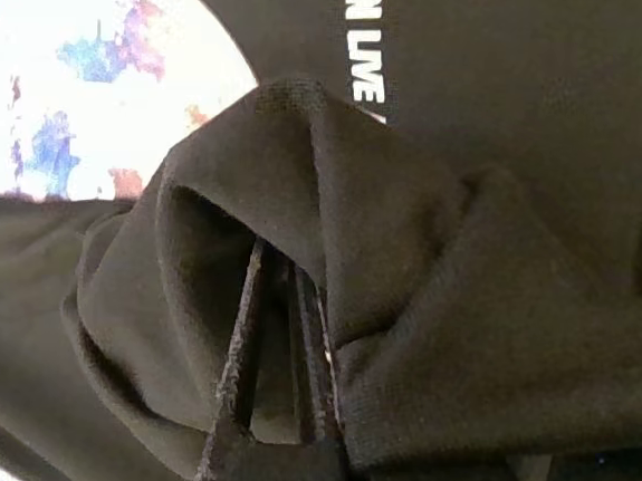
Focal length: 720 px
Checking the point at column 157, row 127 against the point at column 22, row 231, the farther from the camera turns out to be the point at column 22, row 231.
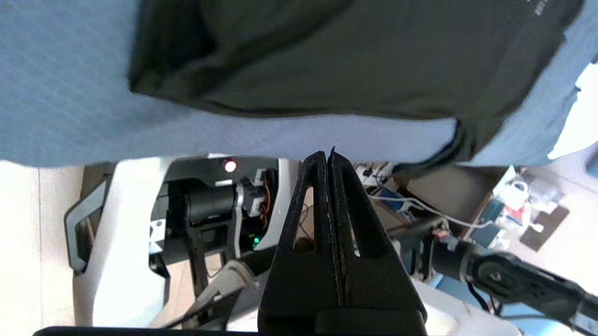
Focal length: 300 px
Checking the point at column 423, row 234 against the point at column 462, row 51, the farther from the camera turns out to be the point at column 423, row 234.
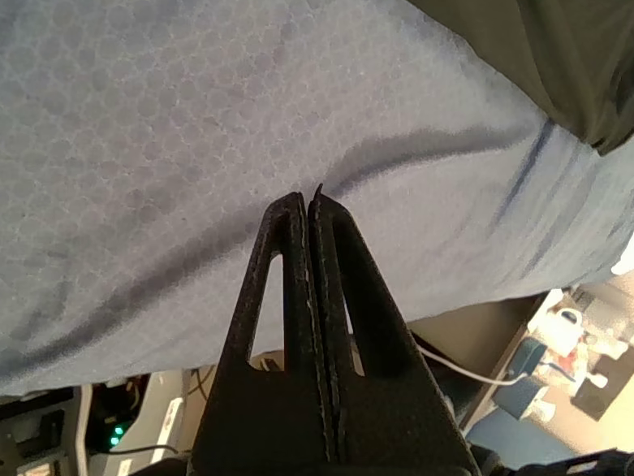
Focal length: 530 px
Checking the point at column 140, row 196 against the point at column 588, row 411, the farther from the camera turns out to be the point at column 588, row 411.
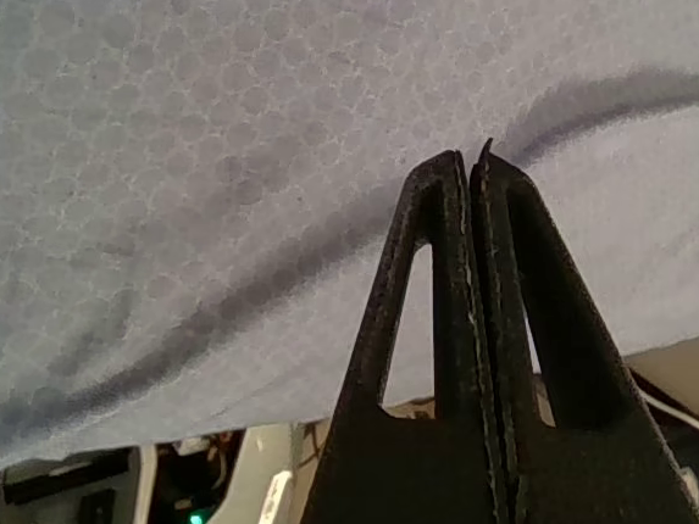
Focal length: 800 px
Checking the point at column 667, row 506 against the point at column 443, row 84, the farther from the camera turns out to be the point at column 443, row 84.
